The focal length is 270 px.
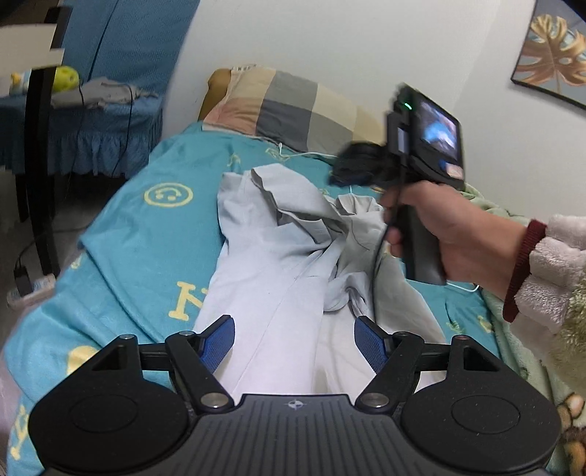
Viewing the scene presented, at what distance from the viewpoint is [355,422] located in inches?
2.11

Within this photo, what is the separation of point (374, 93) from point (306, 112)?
47.1cm

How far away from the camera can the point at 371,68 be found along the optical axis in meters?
0.978

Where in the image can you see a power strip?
(29,289)

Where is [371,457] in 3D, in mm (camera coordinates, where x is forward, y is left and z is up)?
(43, -15, -40)

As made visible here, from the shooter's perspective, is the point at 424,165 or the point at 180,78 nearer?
the point at 424,165

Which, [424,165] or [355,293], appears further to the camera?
[355,293]

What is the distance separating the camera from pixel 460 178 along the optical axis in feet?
0.693

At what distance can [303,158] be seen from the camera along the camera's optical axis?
0.762m

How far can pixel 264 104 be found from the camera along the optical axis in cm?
78.0

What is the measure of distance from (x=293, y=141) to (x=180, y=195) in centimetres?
52.9

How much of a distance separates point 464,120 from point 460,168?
1275mm

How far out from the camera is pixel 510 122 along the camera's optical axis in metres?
0.806

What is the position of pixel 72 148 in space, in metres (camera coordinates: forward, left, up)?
(0.570, 0.665, 0.326)

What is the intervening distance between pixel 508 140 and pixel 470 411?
1281 millimetres

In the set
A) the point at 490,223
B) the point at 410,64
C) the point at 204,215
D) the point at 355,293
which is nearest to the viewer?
the point at 490,223

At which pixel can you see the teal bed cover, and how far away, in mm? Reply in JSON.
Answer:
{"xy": [147, 234], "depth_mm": 286}

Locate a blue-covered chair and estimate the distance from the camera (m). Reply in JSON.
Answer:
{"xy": [110, 121], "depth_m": 0.578}

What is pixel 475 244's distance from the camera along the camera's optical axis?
18.8cm

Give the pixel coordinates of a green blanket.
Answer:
(493, 209)

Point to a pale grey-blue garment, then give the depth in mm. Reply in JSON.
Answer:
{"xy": [278, 256], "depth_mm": 294}

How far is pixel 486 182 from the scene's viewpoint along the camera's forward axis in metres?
0.951

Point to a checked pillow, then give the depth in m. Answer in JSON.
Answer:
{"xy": [289, 106], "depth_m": 0.812}
